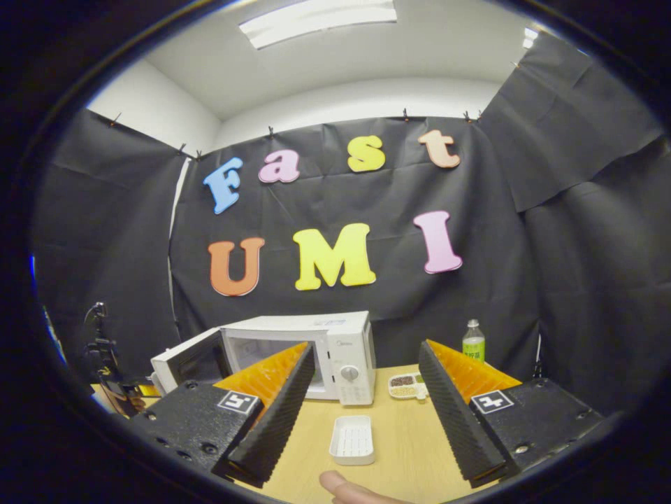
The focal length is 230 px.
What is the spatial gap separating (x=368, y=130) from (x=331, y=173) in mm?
362

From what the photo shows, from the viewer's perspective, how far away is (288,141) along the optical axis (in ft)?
3.676

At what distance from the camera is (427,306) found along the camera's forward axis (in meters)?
0.801

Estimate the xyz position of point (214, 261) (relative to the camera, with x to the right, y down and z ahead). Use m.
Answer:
(-0.625, 0.051, 1.021)

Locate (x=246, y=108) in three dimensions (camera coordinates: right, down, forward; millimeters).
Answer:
(-992, -1687, 1731)

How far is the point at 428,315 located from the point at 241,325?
26.84 inches

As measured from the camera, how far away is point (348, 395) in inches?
16.93

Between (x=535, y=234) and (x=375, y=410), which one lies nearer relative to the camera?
(x=375, y=410)

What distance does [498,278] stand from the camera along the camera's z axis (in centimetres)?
72.9

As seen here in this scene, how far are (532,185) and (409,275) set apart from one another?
27.64 inches

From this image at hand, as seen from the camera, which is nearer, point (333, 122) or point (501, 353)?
point (501, 353)

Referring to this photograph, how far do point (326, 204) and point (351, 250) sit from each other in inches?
10.59

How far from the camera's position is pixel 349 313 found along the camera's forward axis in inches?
28.15

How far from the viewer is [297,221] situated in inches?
40.20

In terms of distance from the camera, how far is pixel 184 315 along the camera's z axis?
96.6 cm

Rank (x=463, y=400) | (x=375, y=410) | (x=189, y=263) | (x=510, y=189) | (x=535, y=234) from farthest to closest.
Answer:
(x=189, y=263)
(x=510, y=189)
(x=535, y=234)
(x=375, y=410)
(x=463, y=400)

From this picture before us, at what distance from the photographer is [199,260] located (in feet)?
3.365

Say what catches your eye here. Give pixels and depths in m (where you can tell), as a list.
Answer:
- door (190, 357)
- divided dish (405, 385): 0.500 m
- white tray (352, 441)
- microwave oven (351, 353): 0.446 m
